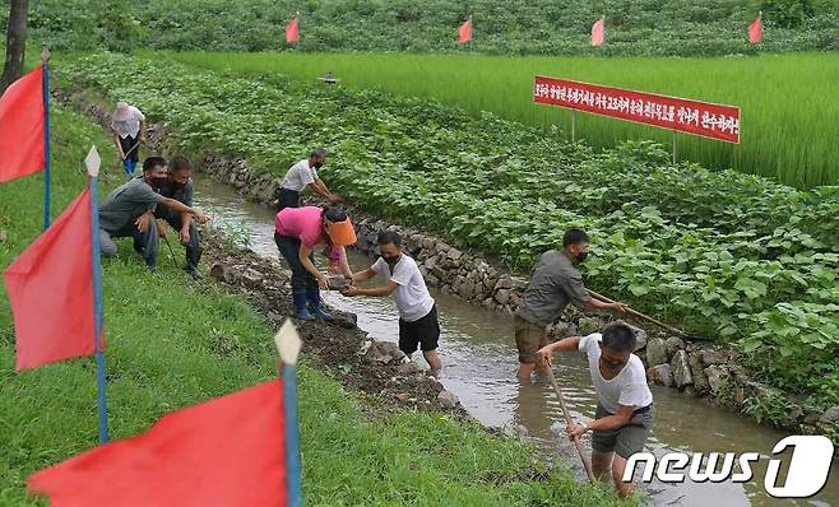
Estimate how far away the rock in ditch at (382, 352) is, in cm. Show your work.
Opposite edges: (365, 352), (403, 355)
Physical span ≈ 32.8 cm
Span in pixels = √((403 - 365)² + (355 - 352)²) = 38 px
Focal length ≈ 980 px
Depth = focal length · physical span / span in pixels = 980 · 32.8 / 38 = 845.9 cm
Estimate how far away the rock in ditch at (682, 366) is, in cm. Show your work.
Opposite edges: (678, 350), (684, 388)
Physical span ≈ 32.3 cm
Span in pixels = √((684 - 678)² + (388 - 350)²) = 38 px
Depth = focal length · physical span / span in pixels = 980 · 32.3 / 38 = 833.0 cm
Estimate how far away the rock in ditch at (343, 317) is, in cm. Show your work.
Opposite edges: (329, 311), (357, 318)
Physical span ≈ 26.8 cm
Span in pixels = √((357 - 329)² + (318 - 311)²) = 29 px
Depth = focal length · physical span / span in pixels = 980 · 26.8 / 29 = 905.7 cm
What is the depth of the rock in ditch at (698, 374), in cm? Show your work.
Opposite edges: (693, 352), (703, 392)
Physical span ≈ 34.9 cm
Span in pixels = √((703 - 693)² + (392 - 352)²) = 41 px
Depth = focal length · physical span / span in pixels = 980 · 34.9 / 41 = 834.2 cm
